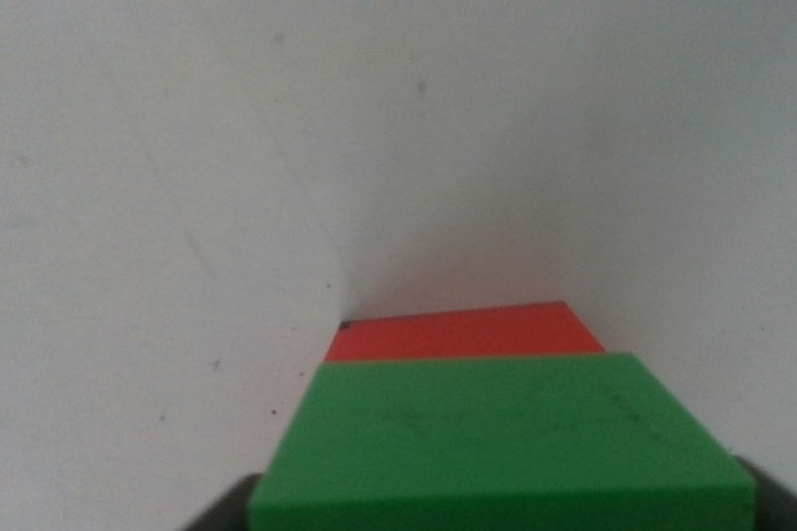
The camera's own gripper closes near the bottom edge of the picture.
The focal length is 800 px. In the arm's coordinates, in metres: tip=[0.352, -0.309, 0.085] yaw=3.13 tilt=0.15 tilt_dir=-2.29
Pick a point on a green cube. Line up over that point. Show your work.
Green cube: at (502, 496)
Spot straight below the gripper: (495, 527)
Gap right in the image ≈ -0.001 m
Gap up in the image ≈ 0.017 m
Image right, in the arm's axes = (cos(yaw), sin(yaw)) = (cos(3.13), sin(3.13)) = (-1.000, 0.012)
Image up, in the arm's axes = (-sin(yaw), cos(yaw)) = (-0.012, -1.000)
Move = gap right × image right + gap up × image up = -0.001 × (-1.000, 0.012) + 0.017 × (-0.012, -1.000) = (0.001, -0.017) m
Goal = tip + move = (0.352, -0.309) + (0.001, -0.017) = (0.353, -0.326) m
Length of the move = √(0.001² + (-0.017)²) = 0.017 m
Lined up to begin with (within 0.02 m)? 0.017 < 0.02, so yes
